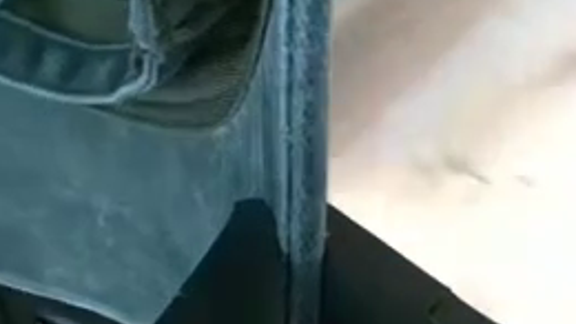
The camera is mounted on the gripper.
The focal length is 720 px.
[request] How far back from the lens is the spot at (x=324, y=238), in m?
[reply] Looks like 0.09 m.
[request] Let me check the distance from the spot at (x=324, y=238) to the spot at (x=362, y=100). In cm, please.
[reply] Straight line: 13 cm.
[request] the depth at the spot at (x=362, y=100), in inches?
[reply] Close to 9 in.
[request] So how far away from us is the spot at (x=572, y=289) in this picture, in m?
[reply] It's roughly 0.26 m from the lens.
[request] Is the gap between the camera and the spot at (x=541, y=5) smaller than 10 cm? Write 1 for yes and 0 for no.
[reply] 0
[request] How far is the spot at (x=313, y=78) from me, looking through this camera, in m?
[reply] It's 0.08 m away.
